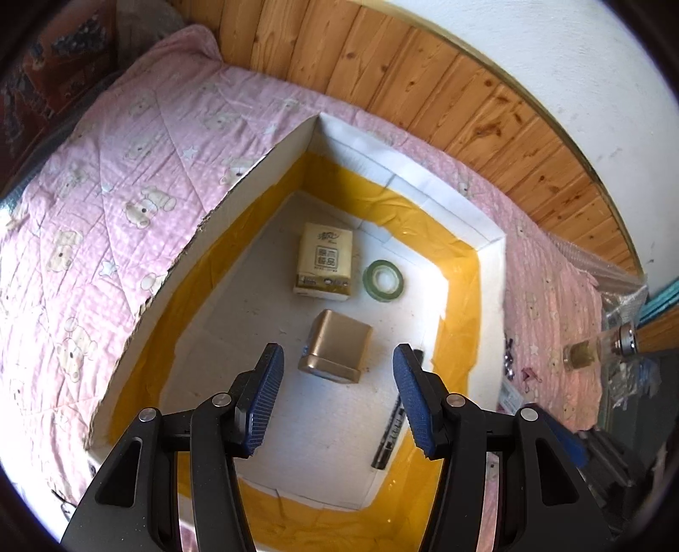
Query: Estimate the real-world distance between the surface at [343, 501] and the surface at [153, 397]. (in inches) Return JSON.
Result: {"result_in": 7.9}
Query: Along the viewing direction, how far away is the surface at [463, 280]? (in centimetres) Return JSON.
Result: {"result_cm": 27.2}
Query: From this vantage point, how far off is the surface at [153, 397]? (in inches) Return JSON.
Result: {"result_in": 6.1}
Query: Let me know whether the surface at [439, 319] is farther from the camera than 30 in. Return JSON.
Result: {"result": false}
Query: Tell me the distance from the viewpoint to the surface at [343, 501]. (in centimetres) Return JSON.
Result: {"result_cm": 19.3}
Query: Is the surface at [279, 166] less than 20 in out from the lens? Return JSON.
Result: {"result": true}
